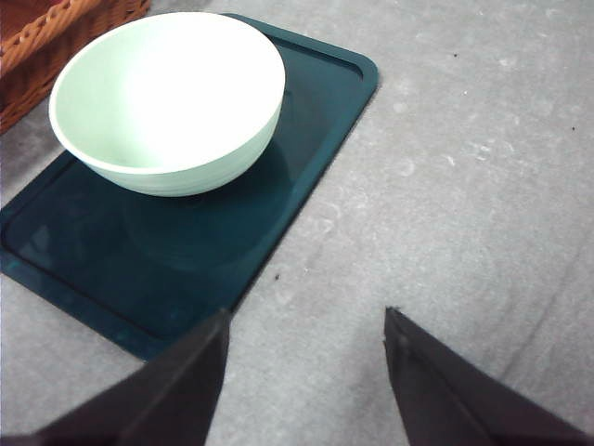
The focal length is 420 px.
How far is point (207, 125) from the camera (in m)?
0.295
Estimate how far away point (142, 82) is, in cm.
28.1
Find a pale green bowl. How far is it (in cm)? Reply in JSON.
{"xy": [169, 98], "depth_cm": 29.3}
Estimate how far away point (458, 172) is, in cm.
28.2
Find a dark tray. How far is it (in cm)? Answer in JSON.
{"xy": [111, 270], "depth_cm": 24.5}
